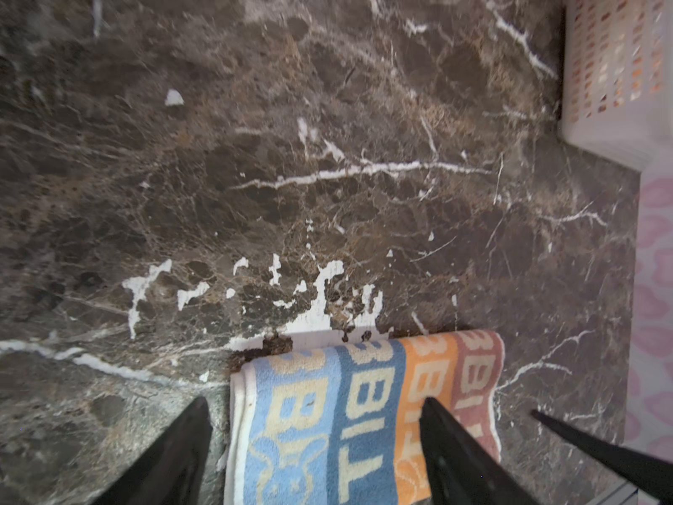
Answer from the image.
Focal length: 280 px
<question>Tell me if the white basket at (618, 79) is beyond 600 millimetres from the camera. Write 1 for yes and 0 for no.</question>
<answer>0</answer>
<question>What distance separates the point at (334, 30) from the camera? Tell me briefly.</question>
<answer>217 millimetres, roughly.</answer>
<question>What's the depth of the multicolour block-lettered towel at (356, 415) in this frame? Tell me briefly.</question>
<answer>I'd say 214 millimetres.</answer>
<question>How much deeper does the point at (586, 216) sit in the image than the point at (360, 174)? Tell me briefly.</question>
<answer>Estimated 210 millimetres.</answer>
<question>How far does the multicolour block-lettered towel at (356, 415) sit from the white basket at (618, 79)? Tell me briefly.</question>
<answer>About 420 millimetres apart.</answer>
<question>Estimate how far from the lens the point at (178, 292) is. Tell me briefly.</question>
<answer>That's 164 millimetres.</answer>
